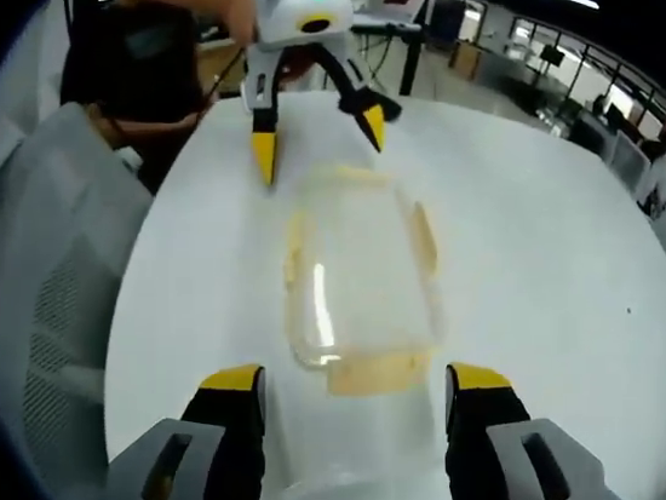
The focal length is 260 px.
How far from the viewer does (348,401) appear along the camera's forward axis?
0.456 feet

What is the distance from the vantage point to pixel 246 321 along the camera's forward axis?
0.549ft

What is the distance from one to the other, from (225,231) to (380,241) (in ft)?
0.442

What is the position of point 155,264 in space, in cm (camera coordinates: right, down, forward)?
(-15.8, 1.3, 18.8)

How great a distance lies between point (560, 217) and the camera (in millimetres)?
256

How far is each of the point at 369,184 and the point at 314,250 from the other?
99mm

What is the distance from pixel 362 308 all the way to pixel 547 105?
524.8cm

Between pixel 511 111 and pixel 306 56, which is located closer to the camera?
pixel 306 56

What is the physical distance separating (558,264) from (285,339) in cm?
29.2

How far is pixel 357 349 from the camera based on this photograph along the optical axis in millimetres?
159

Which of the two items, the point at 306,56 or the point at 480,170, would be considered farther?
the point at 480,170

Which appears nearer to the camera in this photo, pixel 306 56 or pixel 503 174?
pixel 306 56

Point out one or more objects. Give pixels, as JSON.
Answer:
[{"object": "chair", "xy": [47, 287]}]

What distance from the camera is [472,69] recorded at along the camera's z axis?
3081 millimetres

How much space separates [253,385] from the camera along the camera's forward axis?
0.296 ft

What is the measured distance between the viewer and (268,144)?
216mm

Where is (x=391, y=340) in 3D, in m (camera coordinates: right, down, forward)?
(0.039, 0.061, 0.162)

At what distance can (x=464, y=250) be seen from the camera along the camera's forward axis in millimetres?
212
